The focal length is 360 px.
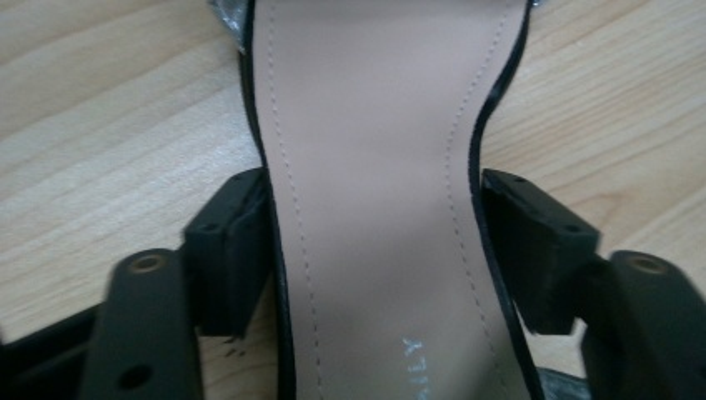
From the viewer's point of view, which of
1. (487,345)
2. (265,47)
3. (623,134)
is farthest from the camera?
(623,134)

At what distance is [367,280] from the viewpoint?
0.257 feet

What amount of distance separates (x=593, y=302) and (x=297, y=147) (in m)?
0.073

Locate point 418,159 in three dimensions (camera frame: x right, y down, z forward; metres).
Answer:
(0.018, -0.011, 0.097)

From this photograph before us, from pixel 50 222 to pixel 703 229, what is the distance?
0.689ft

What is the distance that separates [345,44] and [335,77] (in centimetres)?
1.0

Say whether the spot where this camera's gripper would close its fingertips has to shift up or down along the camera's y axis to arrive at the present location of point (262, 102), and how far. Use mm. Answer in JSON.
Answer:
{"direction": "up", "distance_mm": 22}

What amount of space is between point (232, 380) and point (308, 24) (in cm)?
10.4

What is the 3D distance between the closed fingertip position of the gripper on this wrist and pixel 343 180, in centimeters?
1.5

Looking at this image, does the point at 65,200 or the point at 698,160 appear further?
the point at 698,160

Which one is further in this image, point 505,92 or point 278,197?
point 505,92

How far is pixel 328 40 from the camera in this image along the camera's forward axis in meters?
0.100

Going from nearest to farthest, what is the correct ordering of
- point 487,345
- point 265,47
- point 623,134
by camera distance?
point 487,345 → point 265,47 → point 623,134

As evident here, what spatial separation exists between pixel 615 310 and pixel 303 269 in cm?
5.8

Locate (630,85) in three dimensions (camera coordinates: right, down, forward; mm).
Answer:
(98, -40, 126)

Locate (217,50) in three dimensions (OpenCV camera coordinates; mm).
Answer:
(-41, -45, 109)

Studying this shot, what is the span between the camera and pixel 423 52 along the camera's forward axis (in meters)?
0.103

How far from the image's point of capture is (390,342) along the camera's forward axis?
75mm

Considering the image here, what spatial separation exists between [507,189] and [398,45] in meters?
0.050

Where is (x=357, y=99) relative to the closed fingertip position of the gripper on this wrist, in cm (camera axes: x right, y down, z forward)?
(-0.4, -2.3, -0.8)

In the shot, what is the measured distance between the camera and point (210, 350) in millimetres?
103

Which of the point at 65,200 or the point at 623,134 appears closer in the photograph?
the point at 65,200

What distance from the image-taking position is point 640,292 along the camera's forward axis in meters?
0.060

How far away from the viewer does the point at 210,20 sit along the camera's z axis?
109mm

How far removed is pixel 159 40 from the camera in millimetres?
107

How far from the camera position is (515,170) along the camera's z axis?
0.390 feet

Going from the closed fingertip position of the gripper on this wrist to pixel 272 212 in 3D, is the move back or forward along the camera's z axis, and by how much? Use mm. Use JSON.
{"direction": "back", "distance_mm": 25}
